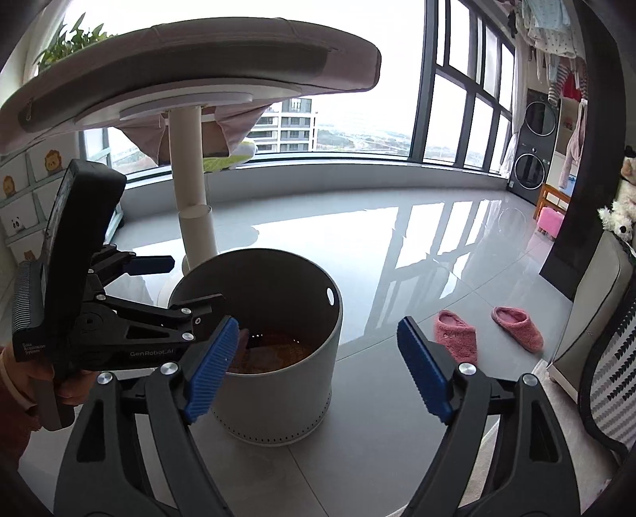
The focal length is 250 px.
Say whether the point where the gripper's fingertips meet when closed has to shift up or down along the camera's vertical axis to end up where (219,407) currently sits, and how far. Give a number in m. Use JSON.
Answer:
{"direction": "down", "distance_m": 0.173}

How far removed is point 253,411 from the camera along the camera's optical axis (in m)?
0.249

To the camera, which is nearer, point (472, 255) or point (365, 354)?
point (365, 354)

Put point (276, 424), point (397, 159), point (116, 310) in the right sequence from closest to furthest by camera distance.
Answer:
point (116, 310) < point (276, 424) < point (397, 159)

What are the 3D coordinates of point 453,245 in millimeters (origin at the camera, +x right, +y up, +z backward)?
(664, 54, -1067)

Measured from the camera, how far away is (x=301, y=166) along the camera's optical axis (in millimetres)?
1377

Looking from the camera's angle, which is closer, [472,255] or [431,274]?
[431,274]

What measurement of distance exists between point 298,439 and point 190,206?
1.695 feet

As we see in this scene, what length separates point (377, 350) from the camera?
56.1 cm

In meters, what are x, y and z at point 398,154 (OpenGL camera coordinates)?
(0.704, 0.884, -1.921)

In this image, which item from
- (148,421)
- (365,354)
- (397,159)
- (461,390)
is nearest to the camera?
(461,390)

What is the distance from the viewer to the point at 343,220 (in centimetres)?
117.6

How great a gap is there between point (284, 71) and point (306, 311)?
1.210 ft

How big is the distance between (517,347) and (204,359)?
0.854 m

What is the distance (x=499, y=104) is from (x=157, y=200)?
375.1 centimetres

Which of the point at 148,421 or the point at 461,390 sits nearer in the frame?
the point at 461,390

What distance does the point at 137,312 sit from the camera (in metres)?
0.117

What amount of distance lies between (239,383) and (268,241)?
0.785m

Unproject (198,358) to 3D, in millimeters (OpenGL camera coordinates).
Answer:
(-43, -37, -76)

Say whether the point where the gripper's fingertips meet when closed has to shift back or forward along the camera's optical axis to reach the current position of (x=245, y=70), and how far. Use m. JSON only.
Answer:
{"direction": "forward", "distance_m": 0.101}

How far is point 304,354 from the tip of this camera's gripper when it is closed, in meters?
0.330

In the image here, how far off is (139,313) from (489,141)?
3606mm

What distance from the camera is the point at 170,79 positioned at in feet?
0.635

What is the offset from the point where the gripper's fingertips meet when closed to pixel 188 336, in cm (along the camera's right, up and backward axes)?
(-7.7, -1.1, 0.5)

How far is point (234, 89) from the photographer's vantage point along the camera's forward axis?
0.297 metres

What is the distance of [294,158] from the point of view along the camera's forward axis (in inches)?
57.65

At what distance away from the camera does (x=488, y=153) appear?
96.14 inches
